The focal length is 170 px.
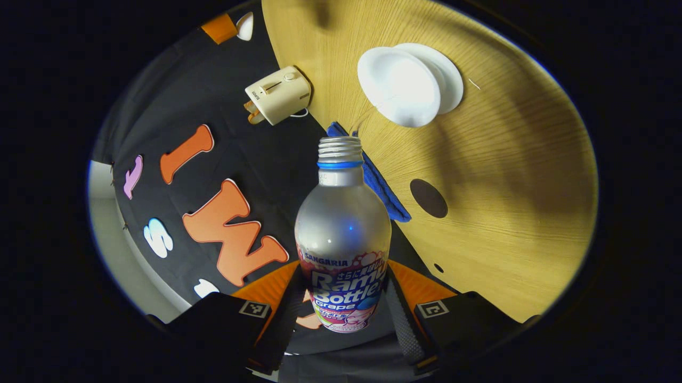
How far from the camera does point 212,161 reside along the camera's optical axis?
1.688 ft

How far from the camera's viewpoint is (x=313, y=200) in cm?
9.8

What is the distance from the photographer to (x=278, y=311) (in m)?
0.07

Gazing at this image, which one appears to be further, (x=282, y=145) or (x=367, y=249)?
(x=282, y=145)

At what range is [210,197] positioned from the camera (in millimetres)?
484

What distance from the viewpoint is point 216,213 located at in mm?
474

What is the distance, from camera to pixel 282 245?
0.49 meters

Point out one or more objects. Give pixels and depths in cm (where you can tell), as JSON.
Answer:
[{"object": "bottle", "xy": [343, 239], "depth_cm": 8.7}, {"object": "table", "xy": [506, 213]}, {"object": "cup", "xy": [402, 88]}]

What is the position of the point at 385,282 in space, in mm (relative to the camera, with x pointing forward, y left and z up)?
(117, -36, -80)

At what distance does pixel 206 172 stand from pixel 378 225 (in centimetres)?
68.2

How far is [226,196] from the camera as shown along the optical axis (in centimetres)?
49.2

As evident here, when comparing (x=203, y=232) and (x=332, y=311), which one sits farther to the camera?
(x=203, y=232)

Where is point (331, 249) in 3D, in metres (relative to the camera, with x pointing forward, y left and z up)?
(0.088, 0.005, -0.034)

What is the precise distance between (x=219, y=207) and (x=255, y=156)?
245 mm

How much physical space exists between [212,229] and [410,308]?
0.63 meters

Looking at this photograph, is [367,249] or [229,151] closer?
[367,249]

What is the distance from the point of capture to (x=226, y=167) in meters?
0.52

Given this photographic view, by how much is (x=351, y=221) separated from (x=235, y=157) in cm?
61.3
